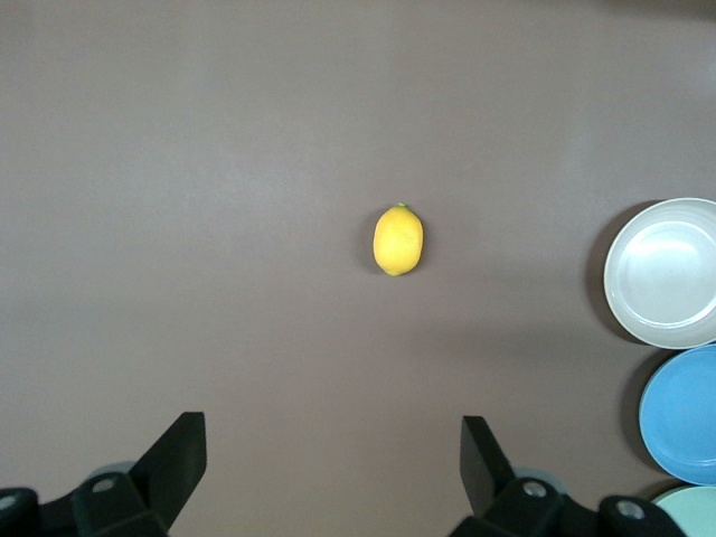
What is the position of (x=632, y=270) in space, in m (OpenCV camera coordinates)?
(0.364, -0.004, 0.577)

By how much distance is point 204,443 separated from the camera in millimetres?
150

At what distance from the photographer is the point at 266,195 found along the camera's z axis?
1.953 ft

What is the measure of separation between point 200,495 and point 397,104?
630 millimetres

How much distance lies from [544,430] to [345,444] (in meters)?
0.285

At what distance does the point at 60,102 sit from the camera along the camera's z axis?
593 mm

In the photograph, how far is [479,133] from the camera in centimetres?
57.7

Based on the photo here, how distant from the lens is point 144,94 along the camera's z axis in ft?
1.929

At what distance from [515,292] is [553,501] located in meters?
0.523

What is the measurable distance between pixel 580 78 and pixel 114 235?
669 mm

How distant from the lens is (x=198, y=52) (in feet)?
1.902

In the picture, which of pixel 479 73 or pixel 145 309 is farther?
pixel 145 309

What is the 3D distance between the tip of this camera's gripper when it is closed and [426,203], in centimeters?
46.3

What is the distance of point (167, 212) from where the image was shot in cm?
60.3

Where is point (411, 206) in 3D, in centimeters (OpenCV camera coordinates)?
(6.7, -9.1, 59.0)

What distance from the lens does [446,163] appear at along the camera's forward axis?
0.582 metres

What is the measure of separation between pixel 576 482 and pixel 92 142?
0.837 metres

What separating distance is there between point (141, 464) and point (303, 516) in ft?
1.997

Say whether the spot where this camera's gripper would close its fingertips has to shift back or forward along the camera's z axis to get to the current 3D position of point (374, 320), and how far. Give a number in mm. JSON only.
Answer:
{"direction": "forward", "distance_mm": 443}

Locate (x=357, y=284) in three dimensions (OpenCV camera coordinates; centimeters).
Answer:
(-0.6, 1.6, 60.3)

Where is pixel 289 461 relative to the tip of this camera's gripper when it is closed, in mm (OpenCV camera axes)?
(-96, 213, 468)

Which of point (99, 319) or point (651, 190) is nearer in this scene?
point (651, 190)

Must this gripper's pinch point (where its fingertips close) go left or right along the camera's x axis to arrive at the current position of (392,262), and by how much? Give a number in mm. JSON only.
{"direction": "right", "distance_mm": 49}

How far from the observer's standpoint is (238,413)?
62.8 cm

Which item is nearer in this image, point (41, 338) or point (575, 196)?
point (575, 196)
